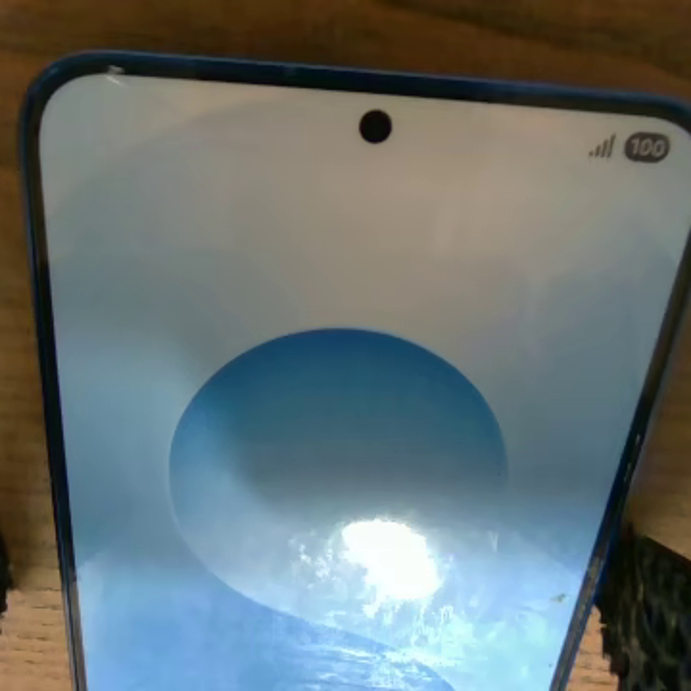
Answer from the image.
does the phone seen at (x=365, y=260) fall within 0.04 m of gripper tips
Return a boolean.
false
